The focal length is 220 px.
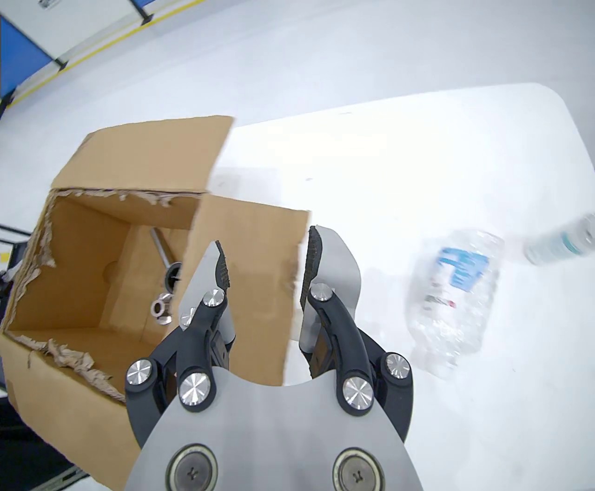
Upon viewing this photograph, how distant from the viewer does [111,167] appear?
0.308m

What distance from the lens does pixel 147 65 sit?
1833 millimetres

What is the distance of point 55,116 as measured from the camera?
2055 mm

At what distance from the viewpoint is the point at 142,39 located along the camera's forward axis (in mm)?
2001

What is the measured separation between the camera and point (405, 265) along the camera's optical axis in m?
0.327

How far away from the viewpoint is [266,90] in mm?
1387

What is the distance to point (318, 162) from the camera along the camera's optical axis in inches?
16.14

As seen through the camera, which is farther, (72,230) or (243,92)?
(243,92)

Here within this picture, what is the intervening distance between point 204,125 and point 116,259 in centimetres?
34.8

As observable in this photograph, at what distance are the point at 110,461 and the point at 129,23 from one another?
11.764ft

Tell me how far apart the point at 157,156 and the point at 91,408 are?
299mm

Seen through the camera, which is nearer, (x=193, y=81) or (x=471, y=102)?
(x=471, y=102)

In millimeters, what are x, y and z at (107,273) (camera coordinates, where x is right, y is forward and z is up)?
(-357, 435, -62)

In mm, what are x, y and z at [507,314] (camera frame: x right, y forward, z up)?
(292, 275, -96)

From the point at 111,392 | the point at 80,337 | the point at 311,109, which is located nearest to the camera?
the point at 111,392

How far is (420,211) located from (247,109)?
138.3 centimetres

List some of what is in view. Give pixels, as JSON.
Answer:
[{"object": "clear water bottle", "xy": [458, 298]}]

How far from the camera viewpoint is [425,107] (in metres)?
0.381
